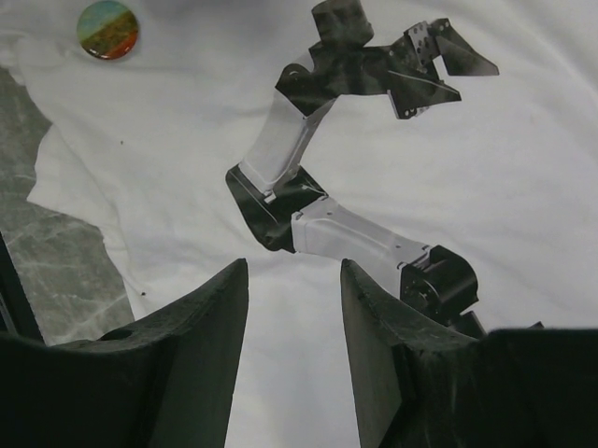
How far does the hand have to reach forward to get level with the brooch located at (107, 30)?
Around 7.7 inches forward.
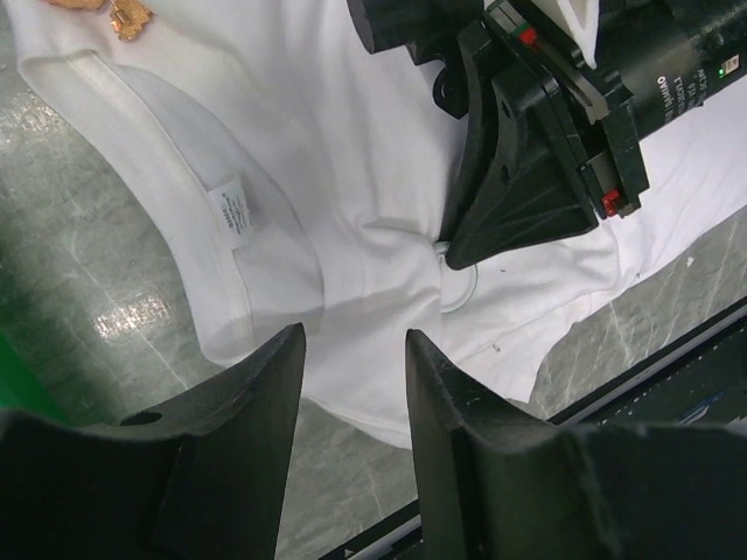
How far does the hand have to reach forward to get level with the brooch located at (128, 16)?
Around 4.6 inches forward.
